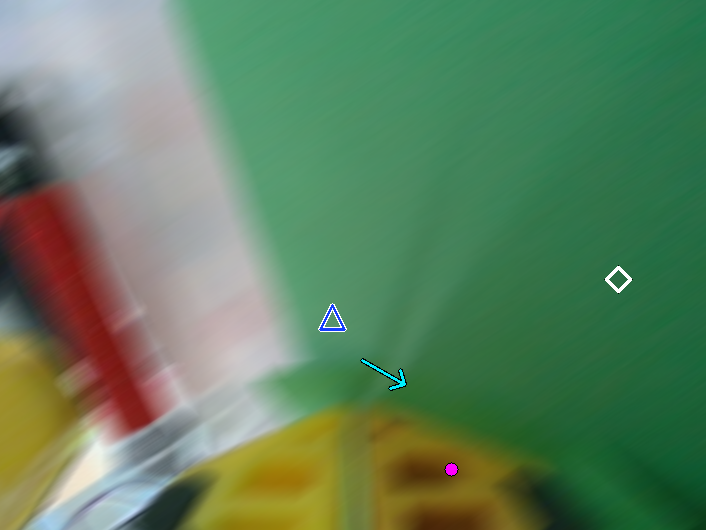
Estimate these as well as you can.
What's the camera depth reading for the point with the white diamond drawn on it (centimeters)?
4.5 centimetres.
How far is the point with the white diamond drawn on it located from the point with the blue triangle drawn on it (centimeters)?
5.6 centimetres.
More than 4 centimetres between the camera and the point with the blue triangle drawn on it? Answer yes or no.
Yes.
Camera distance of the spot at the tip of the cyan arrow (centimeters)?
8.0 centimetres.
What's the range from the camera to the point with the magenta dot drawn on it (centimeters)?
7.0 centimetres.
